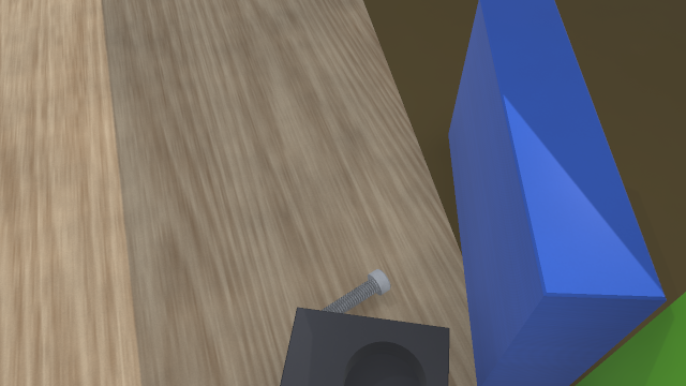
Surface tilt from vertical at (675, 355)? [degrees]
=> 0°
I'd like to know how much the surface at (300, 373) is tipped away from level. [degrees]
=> 0°
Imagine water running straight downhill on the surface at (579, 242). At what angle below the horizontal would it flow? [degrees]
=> 0°
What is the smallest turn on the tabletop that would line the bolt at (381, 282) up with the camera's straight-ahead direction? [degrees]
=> 56°
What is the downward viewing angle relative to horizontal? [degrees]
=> 53°
